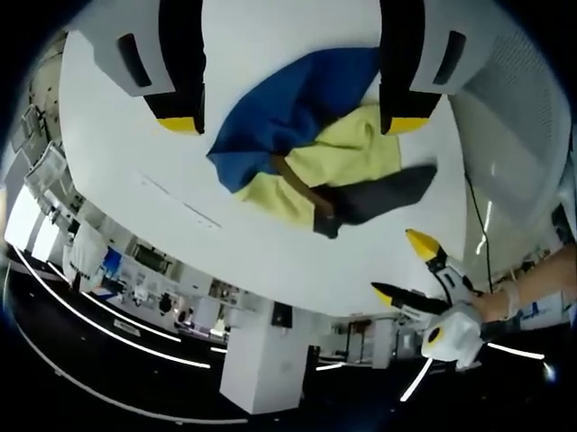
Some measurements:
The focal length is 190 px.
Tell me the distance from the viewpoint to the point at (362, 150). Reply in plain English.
Close to 23.3 centimetres.
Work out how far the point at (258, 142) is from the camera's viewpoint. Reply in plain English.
Estimated at 24.9 centimetres.
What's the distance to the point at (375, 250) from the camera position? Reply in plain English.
The point at (375, 250) sits about 50.1 centimetres away.
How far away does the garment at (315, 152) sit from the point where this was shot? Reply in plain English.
It's roughly 24.6 centimetres from the lens.
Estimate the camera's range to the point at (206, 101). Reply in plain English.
Close to 22.1 centimetres.
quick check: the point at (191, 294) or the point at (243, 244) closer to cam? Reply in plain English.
The point at (243, 244) is closer to the camera.
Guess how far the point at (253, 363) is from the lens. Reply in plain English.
Around 222.2 centimetres.
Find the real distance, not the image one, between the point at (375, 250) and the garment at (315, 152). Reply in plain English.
I get 37.5 centimetres.
